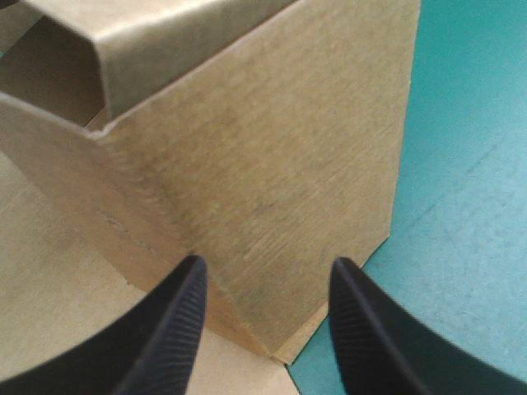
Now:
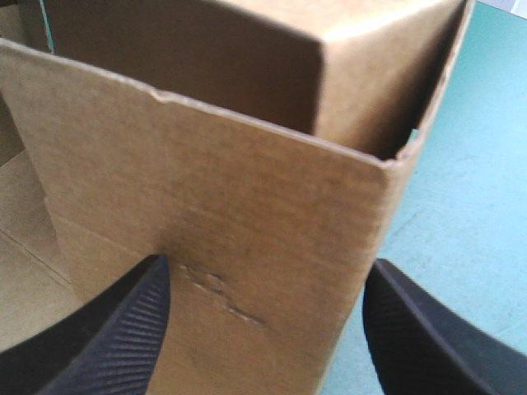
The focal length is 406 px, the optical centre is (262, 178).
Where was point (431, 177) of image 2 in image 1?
[519, 100]
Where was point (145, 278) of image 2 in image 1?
on the gripper
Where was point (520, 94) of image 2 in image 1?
out of view
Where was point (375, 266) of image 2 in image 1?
on the gripper
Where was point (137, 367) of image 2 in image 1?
on the gripper
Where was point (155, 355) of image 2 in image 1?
on the gripper
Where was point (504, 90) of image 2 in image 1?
out of view
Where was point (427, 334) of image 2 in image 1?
on the gripper
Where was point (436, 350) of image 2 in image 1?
on the gripper
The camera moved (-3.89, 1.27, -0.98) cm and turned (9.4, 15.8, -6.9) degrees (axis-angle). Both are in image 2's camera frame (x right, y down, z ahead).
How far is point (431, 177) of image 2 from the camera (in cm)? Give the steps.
Same point in image 1: (519, 100)
Lens distortion: small
With the camera's turn undone = (519, 100) rotated by (-9.4, -15.8, 6.9) degrees = (383, 194)
Shift in x = 383 - 431 = -48 px
Pixels from centre = 383 - 262 = 121 px
Depth = (focal length × move right - pixels from centre × move ahead) / shift = (406 × (-3.89) - 121 × (-0.98)) / (-48) = (-1579.34 - (-118.58)) / (-48) = -1460.76 / (-48) = 30.4 cm
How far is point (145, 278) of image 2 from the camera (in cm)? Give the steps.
Same point in image 1: it moves with the camera, so can't triangulate
Estimated depth ≈ 10.1 cm
